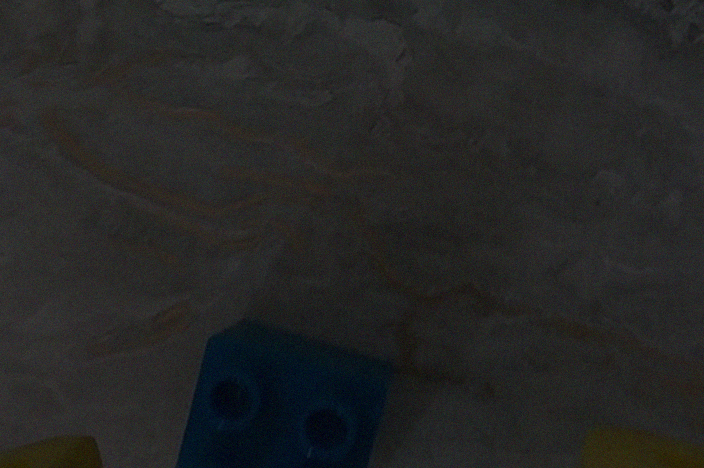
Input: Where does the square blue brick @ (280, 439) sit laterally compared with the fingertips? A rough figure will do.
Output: left: 0.01 m
